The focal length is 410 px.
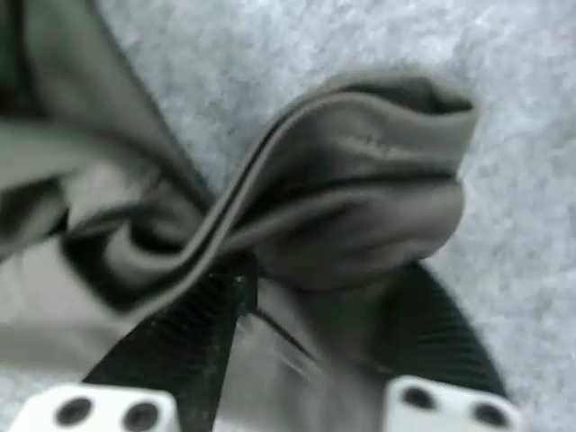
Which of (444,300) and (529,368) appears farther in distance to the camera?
(529,368)

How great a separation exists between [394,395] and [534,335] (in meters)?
0.118

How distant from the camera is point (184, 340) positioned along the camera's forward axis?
0.304 ft

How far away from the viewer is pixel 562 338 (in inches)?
6.38

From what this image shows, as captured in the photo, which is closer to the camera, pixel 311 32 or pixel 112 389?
pixel 112 389

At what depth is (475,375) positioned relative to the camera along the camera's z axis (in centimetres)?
8.1

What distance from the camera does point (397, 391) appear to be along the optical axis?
76 mm

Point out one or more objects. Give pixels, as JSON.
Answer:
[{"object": "shirt", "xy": [360, 180]}]

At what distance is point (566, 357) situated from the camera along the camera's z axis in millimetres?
168

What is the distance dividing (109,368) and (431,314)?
7.3 cm

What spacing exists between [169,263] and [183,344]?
0.123 feet

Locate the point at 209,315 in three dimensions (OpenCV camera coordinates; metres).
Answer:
(-0.018, 0.026, 0.101)

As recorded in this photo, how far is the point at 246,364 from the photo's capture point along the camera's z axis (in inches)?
5.55

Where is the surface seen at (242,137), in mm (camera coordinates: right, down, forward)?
(-12, -22, 122)

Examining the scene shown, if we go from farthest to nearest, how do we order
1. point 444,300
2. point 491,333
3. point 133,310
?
point 491,333 > point 133,310 > point 444,300

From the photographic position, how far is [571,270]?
14.1 cm

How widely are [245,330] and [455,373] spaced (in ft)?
0.244

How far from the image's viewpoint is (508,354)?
0.553 ft
